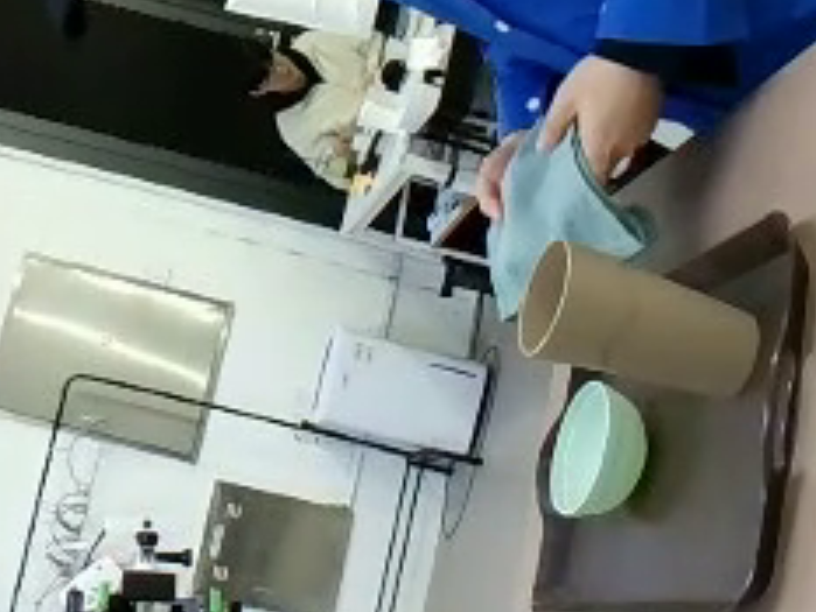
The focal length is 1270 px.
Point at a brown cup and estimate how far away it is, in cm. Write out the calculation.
Location: (600, 312)
Endpoints: (624, 376), (657, 276)
Apparent size = √((657 − 624)² + (376 − 276)²) = 105 px
Real size ≈ 7.2 cm
Depth = focal length × real size ÷ apparent size = 1270 × 7.2 ÷ 105 = 87.1 cm
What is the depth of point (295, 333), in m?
4.44
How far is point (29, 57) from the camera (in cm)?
441.9
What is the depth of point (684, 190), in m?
1.06
